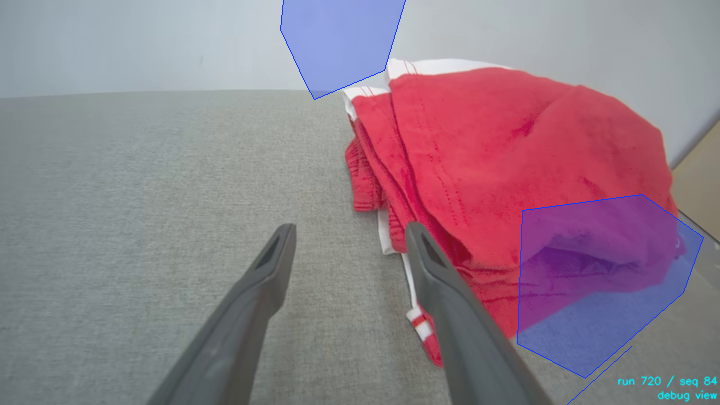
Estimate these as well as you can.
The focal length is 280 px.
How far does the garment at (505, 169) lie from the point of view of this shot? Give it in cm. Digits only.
14.1
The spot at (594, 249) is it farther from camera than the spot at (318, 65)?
no
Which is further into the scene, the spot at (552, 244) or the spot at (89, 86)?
spot at (89, 86)
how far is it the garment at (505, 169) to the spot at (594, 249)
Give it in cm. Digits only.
5.4
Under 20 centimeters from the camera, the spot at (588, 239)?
yes
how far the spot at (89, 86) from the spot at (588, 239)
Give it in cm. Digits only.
71.2
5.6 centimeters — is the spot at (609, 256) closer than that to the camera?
no
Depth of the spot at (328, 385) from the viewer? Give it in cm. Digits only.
12.2
